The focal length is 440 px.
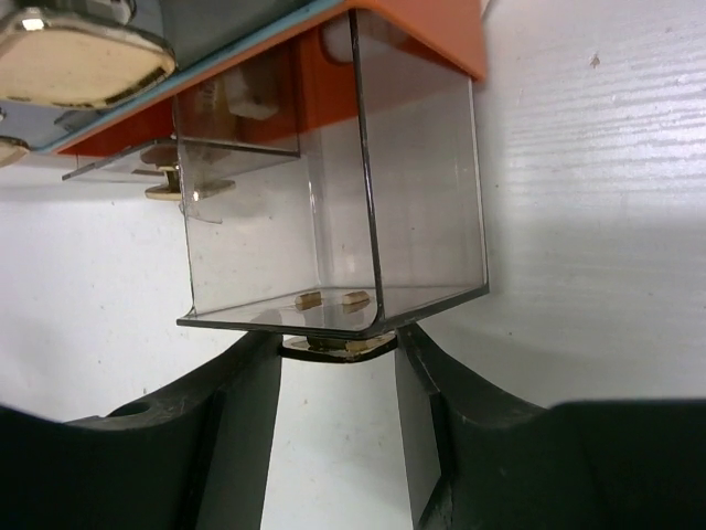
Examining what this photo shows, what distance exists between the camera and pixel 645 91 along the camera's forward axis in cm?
11.9

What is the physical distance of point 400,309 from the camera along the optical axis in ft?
0.362

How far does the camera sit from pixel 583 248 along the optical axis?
5.25 inches

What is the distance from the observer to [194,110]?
0.145 metres

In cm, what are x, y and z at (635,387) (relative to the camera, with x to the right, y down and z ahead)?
(8.4, 3.6, 12.9)

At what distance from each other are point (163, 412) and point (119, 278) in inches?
10.95

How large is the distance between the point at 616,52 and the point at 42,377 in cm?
52.4

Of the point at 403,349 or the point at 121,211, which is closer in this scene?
the point at 403,349

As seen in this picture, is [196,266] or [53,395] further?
[53,395]

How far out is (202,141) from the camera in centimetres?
14.9

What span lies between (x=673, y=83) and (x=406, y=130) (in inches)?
2.88

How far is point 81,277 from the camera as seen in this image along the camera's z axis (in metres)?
0.350

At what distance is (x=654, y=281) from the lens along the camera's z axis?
0.123 m

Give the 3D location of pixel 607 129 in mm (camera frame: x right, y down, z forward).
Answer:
(73, -40, 126)

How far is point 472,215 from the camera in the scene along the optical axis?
143mm

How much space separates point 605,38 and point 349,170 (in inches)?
3.67

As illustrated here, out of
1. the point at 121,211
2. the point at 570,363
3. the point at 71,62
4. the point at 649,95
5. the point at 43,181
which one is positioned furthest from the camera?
the point at 43,181
